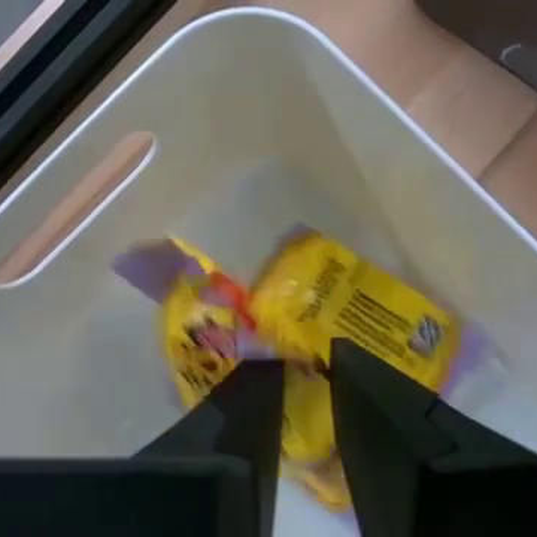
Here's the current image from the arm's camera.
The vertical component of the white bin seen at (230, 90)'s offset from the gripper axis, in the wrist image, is 0.057m up.
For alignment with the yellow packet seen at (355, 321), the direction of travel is right.
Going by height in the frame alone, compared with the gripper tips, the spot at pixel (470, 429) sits lower.
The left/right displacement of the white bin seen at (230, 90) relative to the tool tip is 0.019m left.
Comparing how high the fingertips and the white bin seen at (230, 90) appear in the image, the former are lower.
